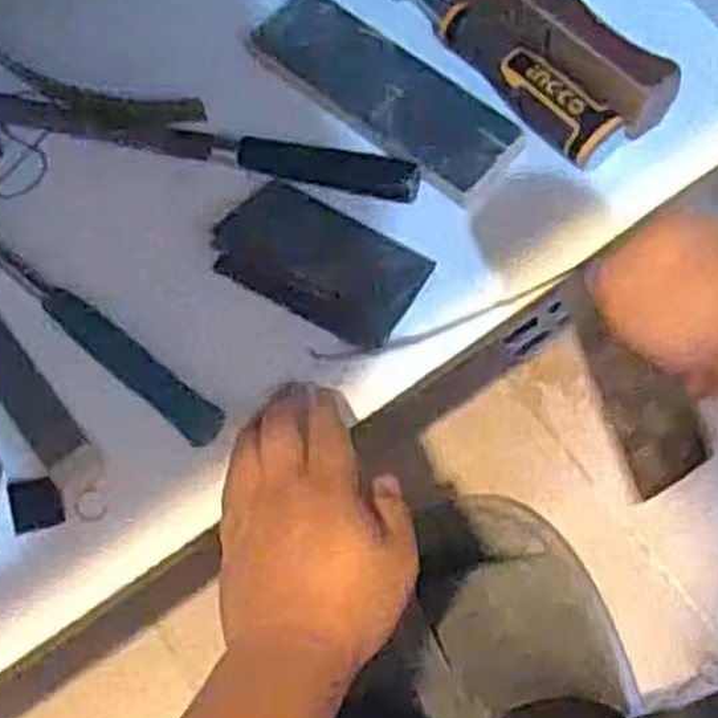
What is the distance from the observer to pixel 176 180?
62.5cm

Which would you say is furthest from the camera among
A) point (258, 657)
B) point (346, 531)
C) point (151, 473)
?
point (151, 473)

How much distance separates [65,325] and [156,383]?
68 millimetres

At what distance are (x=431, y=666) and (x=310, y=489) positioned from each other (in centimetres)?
19.1

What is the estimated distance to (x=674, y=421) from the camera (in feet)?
1.353

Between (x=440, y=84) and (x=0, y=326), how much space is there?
0.983 feet

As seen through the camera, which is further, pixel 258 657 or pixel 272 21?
pixel 272 21

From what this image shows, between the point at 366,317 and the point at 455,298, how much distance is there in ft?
0.175

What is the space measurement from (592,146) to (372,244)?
0.146 m

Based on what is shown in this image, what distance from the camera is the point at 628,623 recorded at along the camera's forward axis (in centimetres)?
68.3

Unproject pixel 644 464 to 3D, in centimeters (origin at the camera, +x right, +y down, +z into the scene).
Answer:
(11.9, 4.4, 41.7)

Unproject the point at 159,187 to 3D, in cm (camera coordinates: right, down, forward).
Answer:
(-12.1, -10.4, 62.4)

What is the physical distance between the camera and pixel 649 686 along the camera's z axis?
0.672 metres

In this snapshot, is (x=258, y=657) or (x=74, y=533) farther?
(x=74, y=533)

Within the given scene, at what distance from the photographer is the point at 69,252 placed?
2.019 ft

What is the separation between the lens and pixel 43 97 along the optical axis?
0.655 meters

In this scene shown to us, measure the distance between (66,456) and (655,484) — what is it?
1.074 ft

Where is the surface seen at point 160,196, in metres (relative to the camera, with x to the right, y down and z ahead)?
(-0.120, -0.098, 0.622)

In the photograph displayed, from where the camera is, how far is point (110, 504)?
567 millimetres

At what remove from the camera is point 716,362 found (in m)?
0.381

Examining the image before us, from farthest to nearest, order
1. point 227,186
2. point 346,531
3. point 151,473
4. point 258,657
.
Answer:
point 227,186 > point 151,473 > point 346,531 > point 258,657

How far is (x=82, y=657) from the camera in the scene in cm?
69.4
